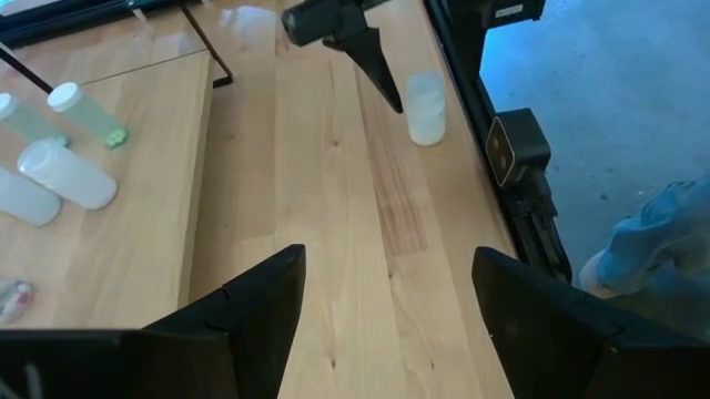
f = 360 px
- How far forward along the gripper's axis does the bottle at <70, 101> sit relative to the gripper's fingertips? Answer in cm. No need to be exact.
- about 22 centimetres
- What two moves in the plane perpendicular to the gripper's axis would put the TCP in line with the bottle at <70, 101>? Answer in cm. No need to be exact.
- 26 centimetres to the left; 3 centimetres up
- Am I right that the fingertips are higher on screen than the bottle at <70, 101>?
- no
